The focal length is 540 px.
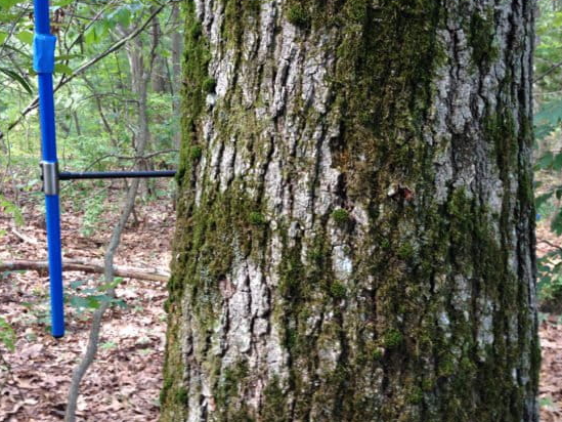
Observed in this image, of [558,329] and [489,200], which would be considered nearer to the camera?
[489,200]

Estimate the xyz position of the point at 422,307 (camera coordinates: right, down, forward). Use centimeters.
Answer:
(32, 22, 125)

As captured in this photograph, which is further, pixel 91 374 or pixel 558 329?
pixel 558 329

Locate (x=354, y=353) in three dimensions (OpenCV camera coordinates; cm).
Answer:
(17, 32, 124)

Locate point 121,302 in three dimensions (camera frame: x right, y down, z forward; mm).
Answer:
(-782, 448, 2657)

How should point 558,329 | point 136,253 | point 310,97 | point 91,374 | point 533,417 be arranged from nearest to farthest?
point 310,97
point 533,417
point 91,374
point 558,329
point 136,253

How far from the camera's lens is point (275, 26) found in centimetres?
124

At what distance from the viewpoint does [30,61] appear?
3.37 meters

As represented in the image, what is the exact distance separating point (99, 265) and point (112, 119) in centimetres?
518

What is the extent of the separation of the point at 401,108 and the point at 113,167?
732 centimetres

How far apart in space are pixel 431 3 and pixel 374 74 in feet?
0.66

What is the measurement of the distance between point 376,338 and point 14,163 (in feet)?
26.2

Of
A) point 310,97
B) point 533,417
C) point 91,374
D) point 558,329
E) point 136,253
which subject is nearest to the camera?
point 310,97

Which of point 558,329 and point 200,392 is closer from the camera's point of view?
point 200,392

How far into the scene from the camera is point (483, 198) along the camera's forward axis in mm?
1301

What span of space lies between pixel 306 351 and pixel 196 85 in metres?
0.72

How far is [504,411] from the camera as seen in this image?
137 centimetres

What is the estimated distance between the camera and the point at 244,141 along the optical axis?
1.29 meters

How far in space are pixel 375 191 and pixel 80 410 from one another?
2.89 meters

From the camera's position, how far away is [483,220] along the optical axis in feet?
4.28

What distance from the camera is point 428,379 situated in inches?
49.6

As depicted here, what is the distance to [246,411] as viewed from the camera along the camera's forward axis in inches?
51.6

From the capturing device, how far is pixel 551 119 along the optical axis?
300 cm
